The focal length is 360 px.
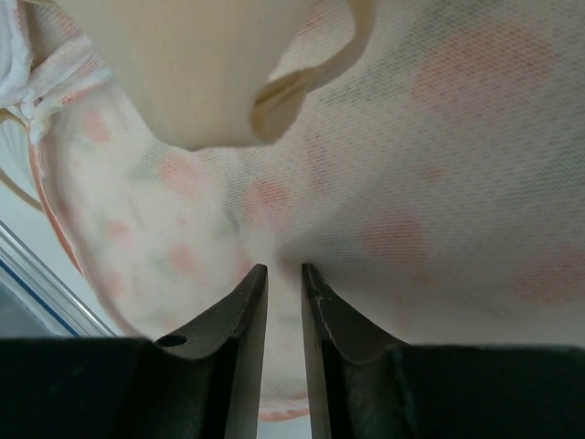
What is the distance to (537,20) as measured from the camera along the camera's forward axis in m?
0.075

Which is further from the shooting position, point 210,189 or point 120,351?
point 210,189

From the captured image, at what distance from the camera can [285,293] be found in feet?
0.532

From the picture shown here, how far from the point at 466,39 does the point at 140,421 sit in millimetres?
96

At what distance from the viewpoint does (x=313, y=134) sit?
11.5cm

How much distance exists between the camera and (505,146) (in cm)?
8.9

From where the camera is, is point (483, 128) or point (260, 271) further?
point (260, 271)

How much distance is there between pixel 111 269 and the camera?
232 millimetres

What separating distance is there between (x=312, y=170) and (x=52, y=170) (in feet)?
0.552

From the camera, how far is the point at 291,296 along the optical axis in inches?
6.38

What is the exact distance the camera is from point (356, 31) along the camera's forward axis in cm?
9.3

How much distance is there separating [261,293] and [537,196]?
0.085m

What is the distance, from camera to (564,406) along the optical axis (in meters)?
0.031

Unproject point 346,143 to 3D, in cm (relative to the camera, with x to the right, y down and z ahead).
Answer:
(1.7, -2.5, 11.1)

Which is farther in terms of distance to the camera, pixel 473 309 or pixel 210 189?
pixel 210 189

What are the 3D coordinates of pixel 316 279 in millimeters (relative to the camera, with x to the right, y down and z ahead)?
(8, 19, 123)

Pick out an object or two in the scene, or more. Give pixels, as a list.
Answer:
- bra cup (201, 73)
